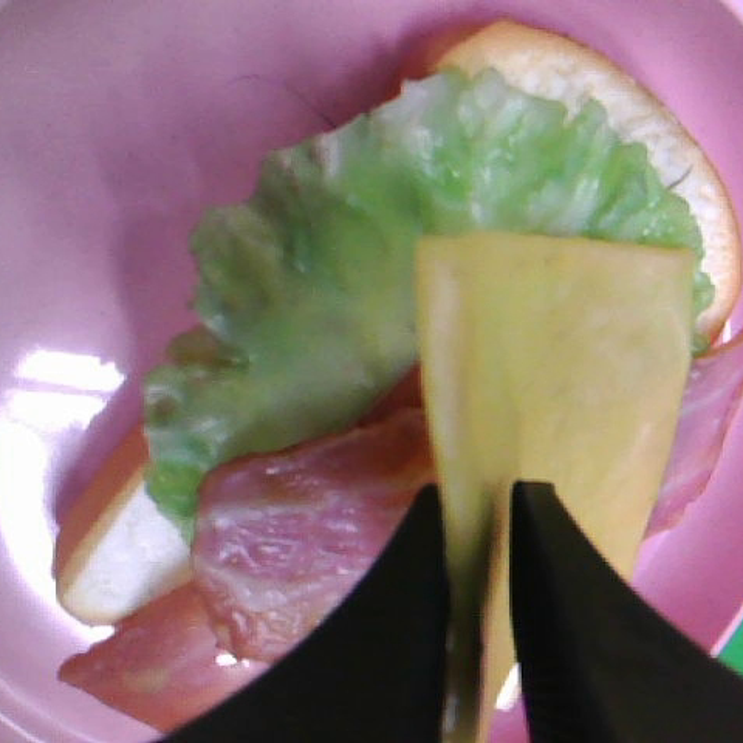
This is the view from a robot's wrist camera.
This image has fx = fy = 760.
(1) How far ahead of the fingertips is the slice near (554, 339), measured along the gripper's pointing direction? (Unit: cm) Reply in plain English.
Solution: Around 2.3 centimetres forward.
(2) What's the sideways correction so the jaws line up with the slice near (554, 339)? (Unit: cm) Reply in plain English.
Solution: Around 1.3 centimetres to the right.
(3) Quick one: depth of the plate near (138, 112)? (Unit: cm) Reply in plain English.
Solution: Depth: 12.2 centimetres.
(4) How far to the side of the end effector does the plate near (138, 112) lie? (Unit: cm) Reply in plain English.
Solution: 5.4 centimetres to the left, more or less.
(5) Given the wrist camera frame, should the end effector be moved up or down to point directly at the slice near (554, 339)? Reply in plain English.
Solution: Shift up.
